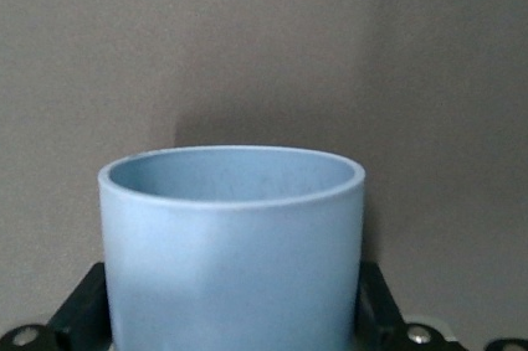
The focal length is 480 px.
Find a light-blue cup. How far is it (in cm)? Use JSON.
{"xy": [231, 242], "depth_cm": 11.0}
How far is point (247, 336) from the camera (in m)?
0.114
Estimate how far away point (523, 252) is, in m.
0.180
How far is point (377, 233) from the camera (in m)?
0.181
